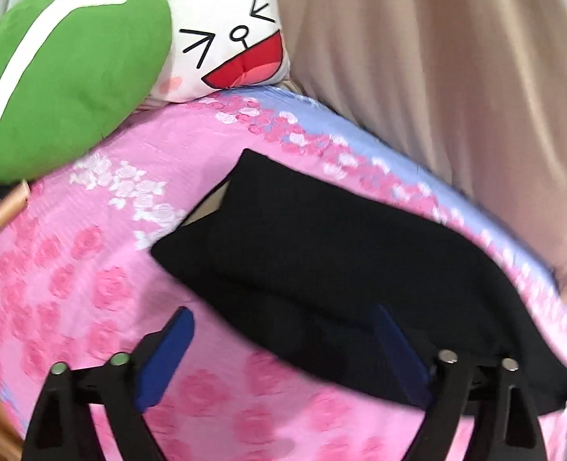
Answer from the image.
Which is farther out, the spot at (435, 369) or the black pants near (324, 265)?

The black pants near (324, 265).

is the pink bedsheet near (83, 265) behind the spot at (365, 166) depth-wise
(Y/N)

N.

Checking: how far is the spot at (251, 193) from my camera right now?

23.8 cm.

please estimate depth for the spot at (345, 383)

16.4 cm.

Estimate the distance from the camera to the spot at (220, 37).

30.8 cm.

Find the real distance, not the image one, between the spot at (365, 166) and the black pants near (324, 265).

26.1 cm.

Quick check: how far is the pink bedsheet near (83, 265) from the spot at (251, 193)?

17.4 cm.

